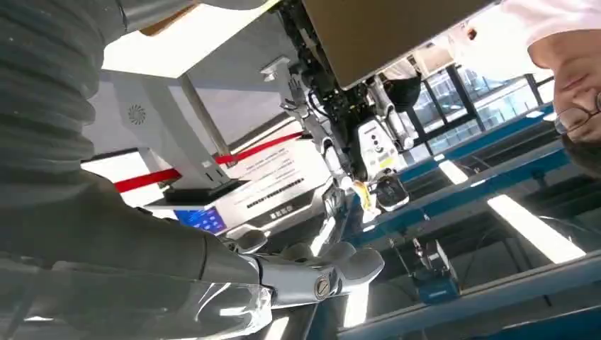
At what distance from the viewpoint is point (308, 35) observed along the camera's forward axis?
207.6 centimetres

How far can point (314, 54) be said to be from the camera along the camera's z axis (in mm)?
2092

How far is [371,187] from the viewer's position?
223.7cm
